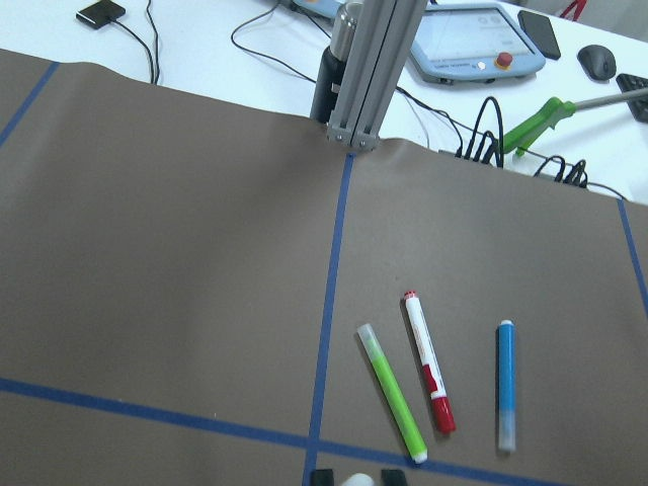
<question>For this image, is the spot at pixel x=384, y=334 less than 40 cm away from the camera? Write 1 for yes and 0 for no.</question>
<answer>0</answer>
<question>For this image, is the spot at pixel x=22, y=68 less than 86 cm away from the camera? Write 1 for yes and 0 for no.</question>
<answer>1</answer>
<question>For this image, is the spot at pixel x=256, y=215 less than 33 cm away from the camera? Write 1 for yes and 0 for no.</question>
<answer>0</answer>
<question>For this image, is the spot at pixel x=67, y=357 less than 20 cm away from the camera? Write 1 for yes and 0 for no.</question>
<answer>0</answer>
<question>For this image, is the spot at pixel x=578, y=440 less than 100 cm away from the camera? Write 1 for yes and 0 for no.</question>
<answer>1</answer>
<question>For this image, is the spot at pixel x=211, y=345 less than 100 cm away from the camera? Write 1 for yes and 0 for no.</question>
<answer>1</answer>
